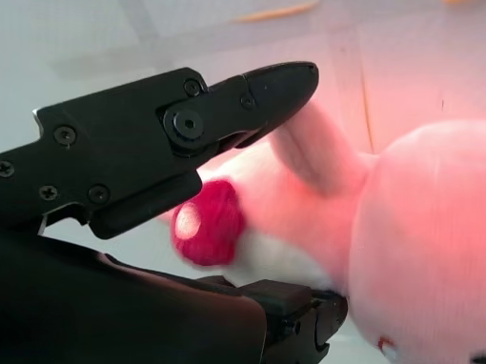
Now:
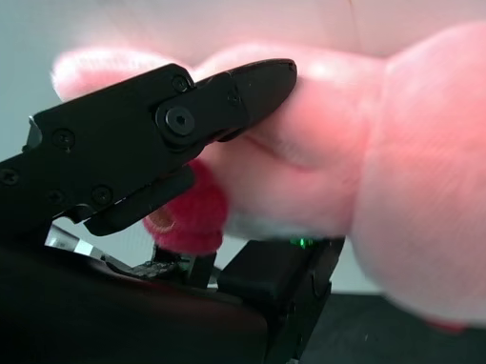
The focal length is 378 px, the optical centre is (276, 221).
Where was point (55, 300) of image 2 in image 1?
on the gripper
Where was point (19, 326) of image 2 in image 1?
on the gripper
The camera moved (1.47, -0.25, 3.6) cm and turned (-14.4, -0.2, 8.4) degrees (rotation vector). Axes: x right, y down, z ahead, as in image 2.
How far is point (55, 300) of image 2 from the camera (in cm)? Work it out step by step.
In image 1: it moves with the camera, so can't triangulate
Depth by eye ≈ 5.5 cm
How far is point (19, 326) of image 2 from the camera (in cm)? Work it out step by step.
In image 1: it moves with the camera, so can't triangulate
Depth by eye ≈ 5.2 cm
